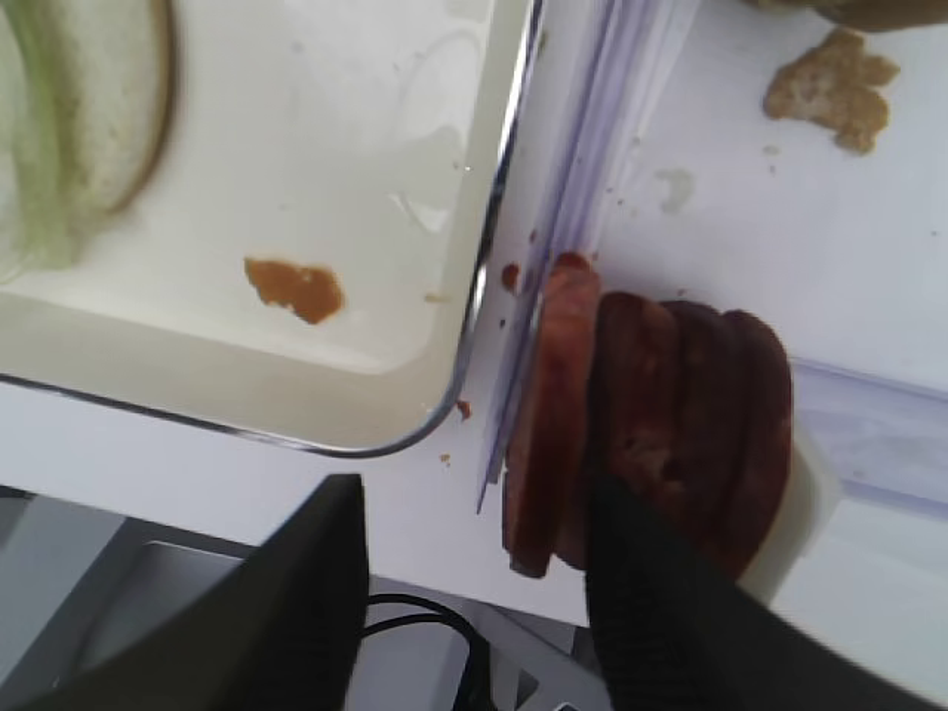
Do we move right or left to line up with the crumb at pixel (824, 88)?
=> right
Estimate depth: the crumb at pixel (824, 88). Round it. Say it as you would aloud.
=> fifteen centimetres
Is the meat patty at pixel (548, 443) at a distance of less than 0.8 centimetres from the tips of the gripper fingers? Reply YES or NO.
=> NO
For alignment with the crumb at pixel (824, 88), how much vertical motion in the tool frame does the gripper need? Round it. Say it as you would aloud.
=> seven centimetres up
